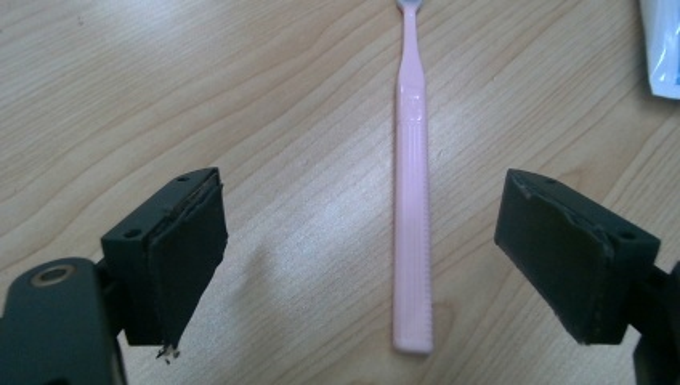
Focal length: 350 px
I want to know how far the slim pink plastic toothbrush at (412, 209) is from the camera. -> 13.3 centimeters
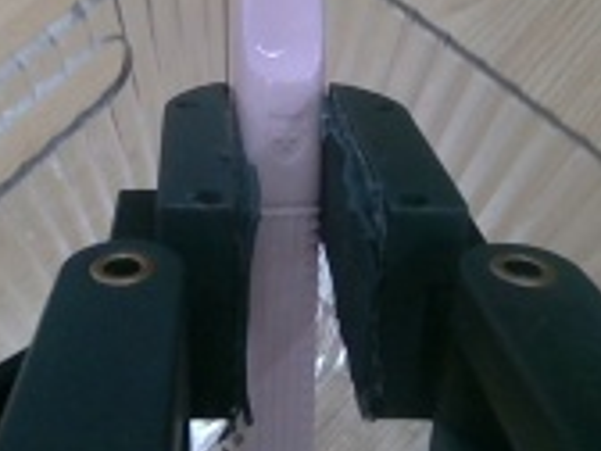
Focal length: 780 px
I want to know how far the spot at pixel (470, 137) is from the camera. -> 12.7 centimeters
